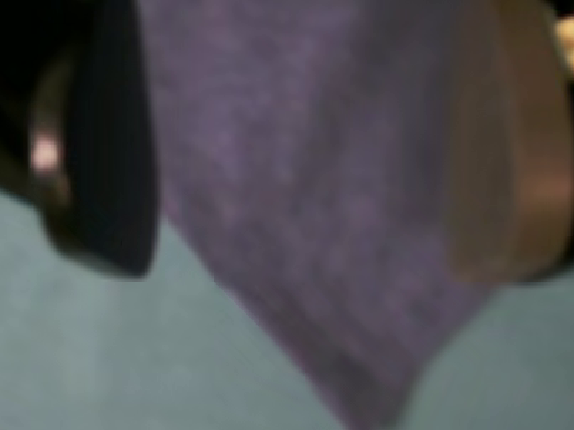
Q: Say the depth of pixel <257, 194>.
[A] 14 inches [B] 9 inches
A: B
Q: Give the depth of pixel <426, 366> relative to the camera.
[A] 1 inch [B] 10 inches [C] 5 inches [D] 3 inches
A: B
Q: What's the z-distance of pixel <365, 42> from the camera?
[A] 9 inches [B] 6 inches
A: A
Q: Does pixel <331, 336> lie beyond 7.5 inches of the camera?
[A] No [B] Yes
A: B
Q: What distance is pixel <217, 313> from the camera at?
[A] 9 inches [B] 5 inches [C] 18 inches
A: A
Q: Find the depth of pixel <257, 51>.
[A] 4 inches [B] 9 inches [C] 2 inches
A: B
